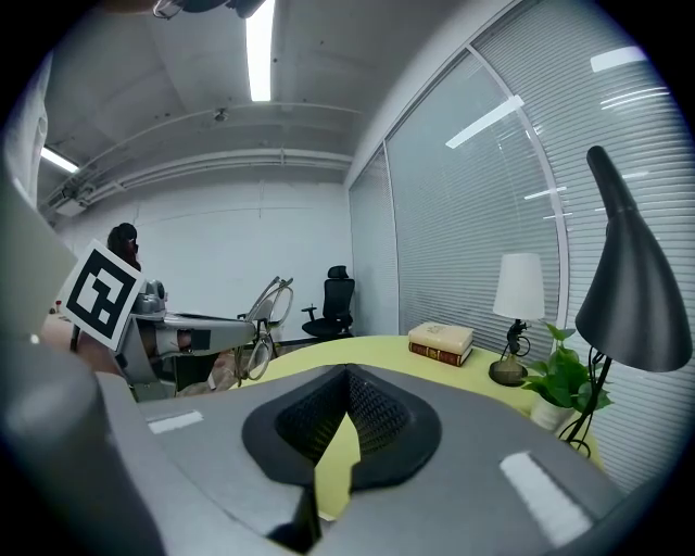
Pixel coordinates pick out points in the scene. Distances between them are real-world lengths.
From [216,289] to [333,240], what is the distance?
1.899 meters

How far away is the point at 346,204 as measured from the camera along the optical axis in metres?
2.475

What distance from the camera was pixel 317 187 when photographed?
2.394 meters

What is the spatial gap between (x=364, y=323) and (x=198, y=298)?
246.0cm

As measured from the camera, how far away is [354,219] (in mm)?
2237

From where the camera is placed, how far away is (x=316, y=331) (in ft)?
6.104

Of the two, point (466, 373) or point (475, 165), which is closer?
point (466, 373)

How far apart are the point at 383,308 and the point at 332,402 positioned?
5.154 ft

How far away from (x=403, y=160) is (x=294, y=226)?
172.3cm

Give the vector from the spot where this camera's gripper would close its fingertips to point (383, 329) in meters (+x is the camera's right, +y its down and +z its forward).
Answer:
(0.372, 0.457, 1.513)

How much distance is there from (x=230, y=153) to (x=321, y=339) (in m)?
2.902

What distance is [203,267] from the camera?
6.421ft

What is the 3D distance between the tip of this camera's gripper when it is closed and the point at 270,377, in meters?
0.531

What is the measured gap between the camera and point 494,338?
0.587 m

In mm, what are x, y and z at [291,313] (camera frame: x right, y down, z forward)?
(-830, 492, 2309)

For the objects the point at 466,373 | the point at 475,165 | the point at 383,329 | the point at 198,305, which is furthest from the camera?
the point at 198,305

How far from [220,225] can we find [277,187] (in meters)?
1.033

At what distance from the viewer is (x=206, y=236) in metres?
1.962

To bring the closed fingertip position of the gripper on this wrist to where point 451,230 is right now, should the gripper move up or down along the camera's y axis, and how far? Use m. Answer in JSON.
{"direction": "up", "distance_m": 0.330}

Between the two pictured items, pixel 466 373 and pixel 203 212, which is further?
pixel 203 212

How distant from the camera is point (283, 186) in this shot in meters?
2.258

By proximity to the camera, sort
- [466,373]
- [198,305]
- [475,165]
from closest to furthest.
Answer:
[466,373], [475,165], [198,305]

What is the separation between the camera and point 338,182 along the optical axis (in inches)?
97.57

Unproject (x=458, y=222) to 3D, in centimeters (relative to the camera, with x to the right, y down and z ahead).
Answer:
(59.5, -31.1, 76.0)

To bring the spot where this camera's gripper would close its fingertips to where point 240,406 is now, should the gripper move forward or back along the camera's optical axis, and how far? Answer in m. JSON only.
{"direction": "back", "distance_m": 0.058}

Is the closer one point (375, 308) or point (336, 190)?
point (375, 308)

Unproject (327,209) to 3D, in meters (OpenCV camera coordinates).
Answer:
(-0.323, -1.101, 2.422)
